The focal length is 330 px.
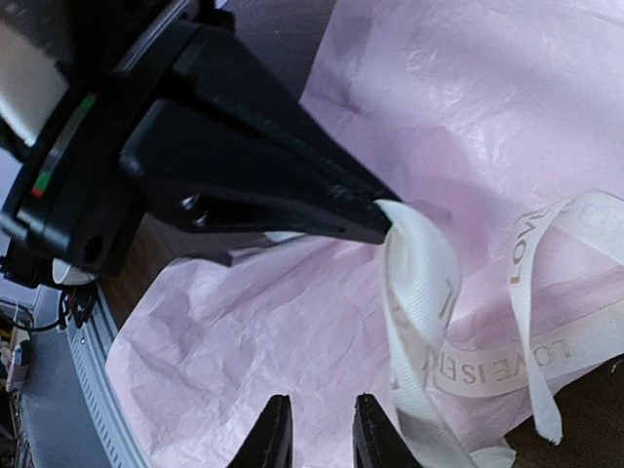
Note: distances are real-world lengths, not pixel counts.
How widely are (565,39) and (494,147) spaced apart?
63 millimetres

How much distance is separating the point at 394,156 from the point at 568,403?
0.154 metres

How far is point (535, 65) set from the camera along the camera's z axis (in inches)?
4.36

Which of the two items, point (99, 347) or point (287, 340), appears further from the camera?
point (99, 347)

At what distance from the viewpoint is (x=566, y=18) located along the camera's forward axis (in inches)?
3.73

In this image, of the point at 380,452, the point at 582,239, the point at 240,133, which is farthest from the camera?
the point at 582,239

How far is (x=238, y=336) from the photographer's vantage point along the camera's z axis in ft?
0.459

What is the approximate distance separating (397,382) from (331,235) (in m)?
0.051

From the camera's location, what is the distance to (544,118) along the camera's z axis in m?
0.116

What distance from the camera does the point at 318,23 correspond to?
33.0cm

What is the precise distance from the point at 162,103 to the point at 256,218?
0.180ft

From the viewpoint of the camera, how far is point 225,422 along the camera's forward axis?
133 mm

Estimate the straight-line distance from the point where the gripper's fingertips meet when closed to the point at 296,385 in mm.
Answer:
51

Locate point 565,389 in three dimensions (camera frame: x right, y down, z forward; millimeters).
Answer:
(123, 78, 118)

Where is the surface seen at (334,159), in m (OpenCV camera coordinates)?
(0.005, -0.019, 0.086)

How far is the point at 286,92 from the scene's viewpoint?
0.083 metres

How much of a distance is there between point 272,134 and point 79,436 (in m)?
0.502

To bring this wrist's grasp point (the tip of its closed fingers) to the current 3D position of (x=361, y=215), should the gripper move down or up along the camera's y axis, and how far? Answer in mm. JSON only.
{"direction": "up", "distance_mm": 59}

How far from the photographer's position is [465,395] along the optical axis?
0.378 feet

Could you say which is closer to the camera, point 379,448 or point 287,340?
point 379,448

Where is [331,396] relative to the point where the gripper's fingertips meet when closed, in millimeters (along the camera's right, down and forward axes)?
(5, 20, 45)

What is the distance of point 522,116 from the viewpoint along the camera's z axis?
121 mm

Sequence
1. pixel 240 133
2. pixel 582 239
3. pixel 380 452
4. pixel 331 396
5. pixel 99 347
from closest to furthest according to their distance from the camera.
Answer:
1. pixel 380 452
2. pixel 240 133
3. pixel 582 239
4. pixel 331 396
5. pixel 99 347

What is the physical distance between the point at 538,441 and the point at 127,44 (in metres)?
0.231

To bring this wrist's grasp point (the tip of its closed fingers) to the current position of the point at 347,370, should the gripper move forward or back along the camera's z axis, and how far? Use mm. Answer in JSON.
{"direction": "forward", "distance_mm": 48}

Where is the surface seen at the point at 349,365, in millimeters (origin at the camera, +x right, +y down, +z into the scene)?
(15, 60, 141)
